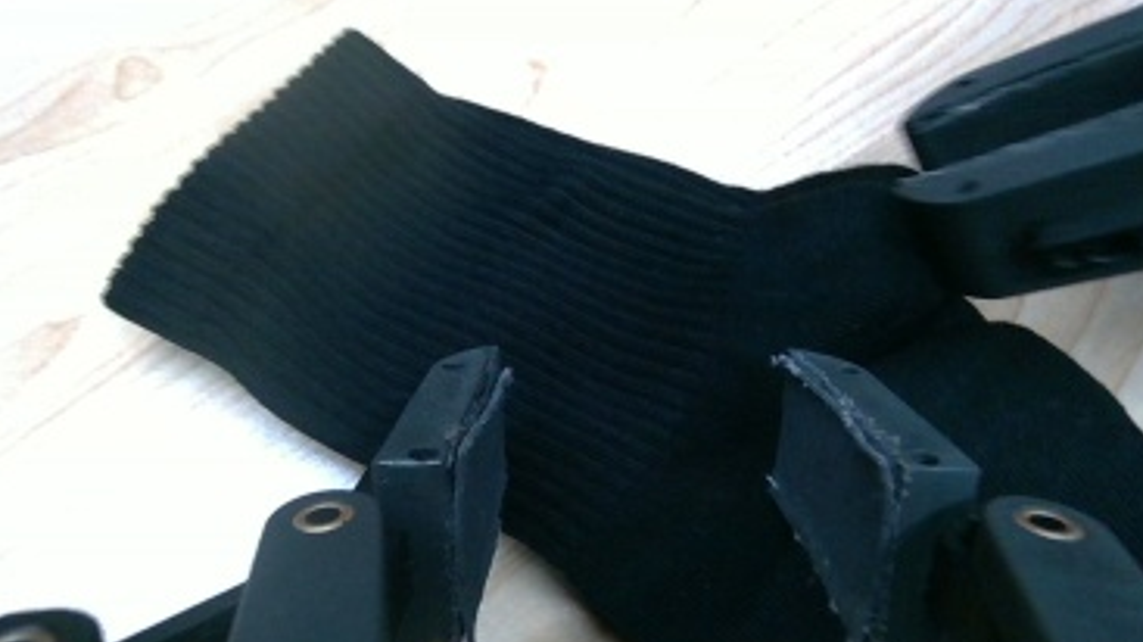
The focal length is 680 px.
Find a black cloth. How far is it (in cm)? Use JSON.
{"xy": [393, 232], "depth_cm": 12.1}
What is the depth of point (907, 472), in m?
0.067
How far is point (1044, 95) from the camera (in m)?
0.112
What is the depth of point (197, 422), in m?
0.123
